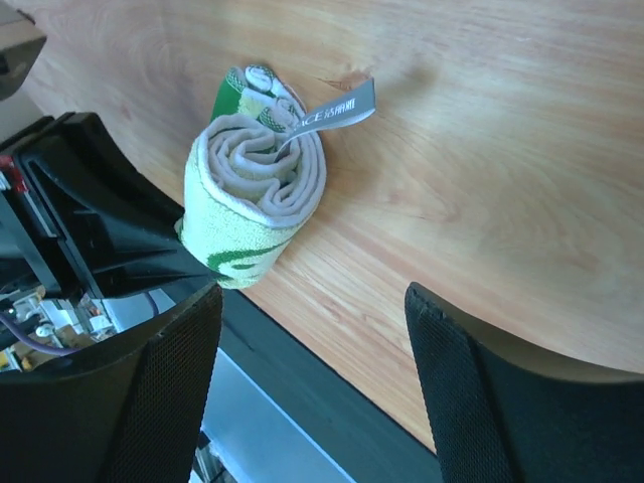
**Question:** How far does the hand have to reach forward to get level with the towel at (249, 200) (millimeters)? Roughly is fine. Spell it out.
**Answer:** thirty-nine millimetres

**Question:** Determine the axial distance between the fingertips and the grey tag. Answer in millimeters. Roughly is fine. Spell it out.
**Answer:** forty-two millimetres

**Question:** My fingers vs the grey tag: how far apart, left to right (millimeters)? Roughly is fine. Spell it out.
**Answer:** right thirteen millimetres

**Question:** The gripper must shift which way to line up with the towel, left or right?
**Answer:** left

